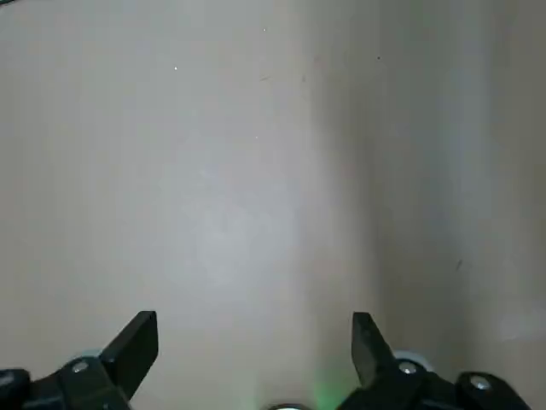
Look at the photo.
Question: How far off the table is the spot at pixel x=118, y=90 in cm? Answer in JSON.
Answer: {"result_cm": 0.0}

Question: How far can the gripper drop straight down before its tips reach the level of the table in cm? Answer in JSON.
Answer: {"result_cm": 44.1}

